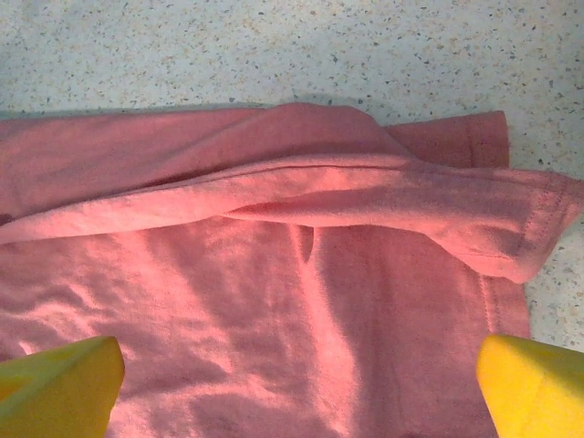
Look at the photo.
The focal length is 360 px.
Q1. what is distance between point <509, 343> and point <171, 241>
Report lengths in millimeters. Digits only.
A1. 214

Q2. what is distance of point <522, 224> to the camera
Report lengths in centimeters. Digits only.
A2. 15.9

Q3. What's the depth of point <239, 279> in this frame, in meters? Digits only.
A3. 0.232

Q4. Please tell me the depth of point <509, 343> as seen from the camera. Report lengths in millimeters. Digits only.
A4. 82

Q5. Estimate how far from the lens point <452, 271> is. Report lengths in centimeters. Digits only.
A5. 20.3

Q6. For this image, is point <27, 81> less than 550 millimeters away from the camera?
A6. Yes.

